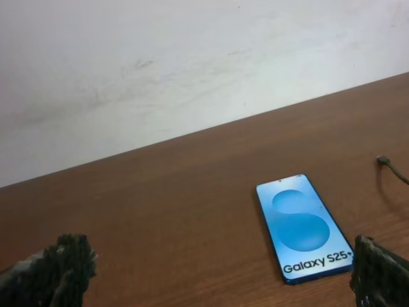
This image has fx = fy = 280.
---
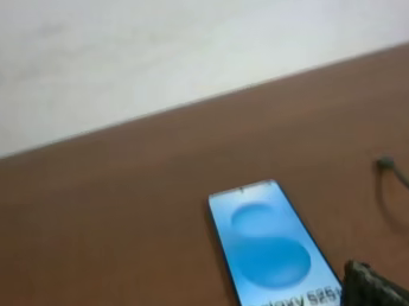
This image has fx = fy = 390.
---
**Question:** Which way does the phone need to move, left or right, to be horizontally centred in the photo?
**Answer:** Left.

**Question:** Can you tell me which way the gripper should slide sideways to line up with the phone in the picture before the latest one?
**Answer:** Right.

